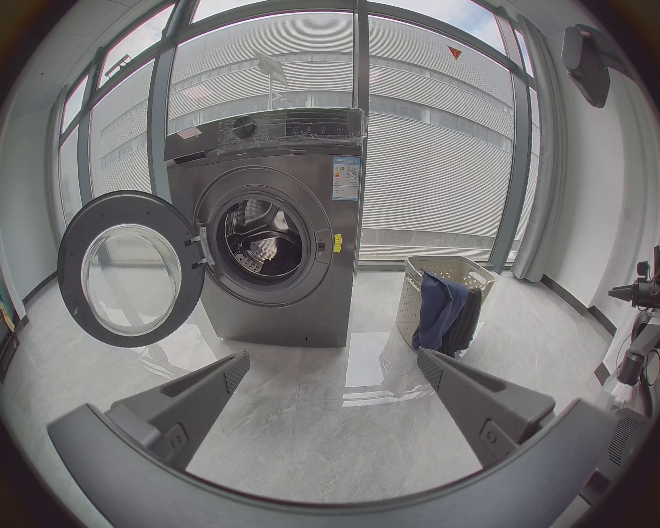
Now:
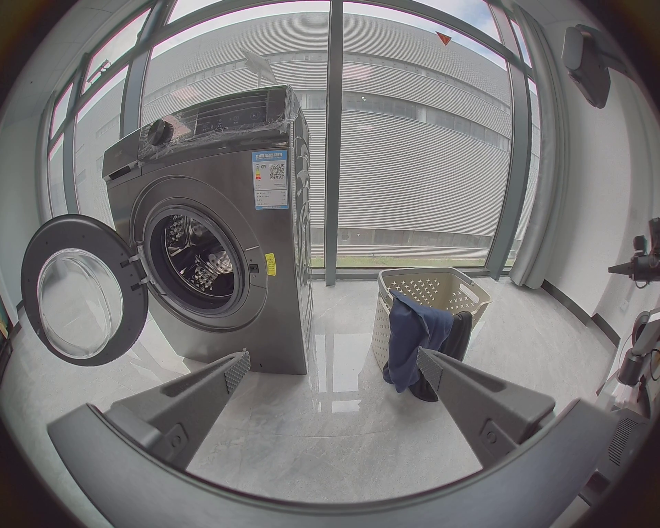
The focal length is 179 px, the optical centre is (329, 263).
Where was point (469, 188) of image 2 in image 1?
[474, 190]
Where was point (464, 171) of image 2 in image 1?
[470, 174]
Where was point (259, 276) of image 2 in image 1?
[324, 253]
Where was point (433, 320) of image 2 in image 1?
[454, 290]
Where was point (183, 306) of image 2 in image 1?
[240, 284]
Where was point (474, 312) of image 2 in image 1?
[483, 289]
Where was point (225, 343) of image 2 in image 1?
[275, 319]
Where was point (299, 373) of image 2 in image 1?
[338, 346]
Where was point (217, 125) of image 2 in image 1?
[306, 131]
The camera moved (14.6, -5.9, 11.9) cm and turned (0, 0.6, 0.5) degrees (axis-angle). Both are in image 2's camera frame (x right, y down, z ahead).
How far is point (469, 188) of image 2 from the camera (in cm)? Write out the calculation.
Same point in image 1: (474, 190)
Lens distortion: too large to triangulate
Depth ≈ 105.9 cm
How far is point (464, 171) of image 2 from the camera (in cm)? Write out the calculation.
Same point in image 1: (470, 174)
Lens distortion: too large to triangulate
Depth ≈ 100.1 cm
